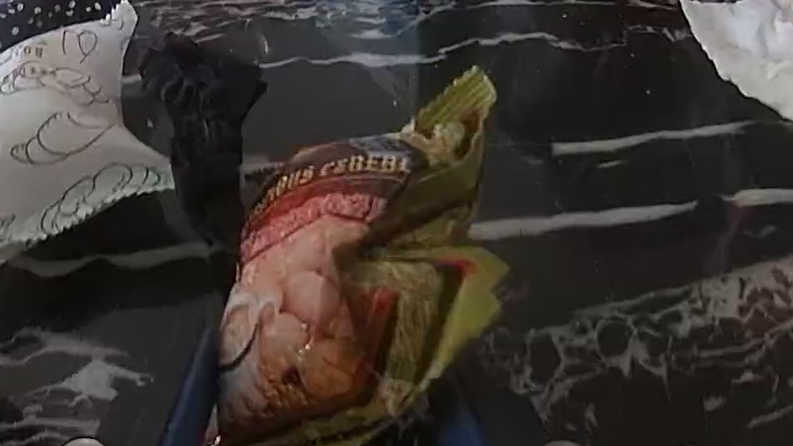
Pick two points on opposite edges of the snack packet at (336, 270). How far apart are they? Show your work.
True size ~ 4.6 cm
Edges: (240, 257), (494, 293)
Apparent size = sqrt((494 - 240)**2 + (293 - 257)**2) = 257 px
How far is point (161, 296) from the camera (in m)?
0.169
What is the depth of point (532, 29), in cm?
23.1
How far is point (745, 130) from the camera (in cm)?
18.6
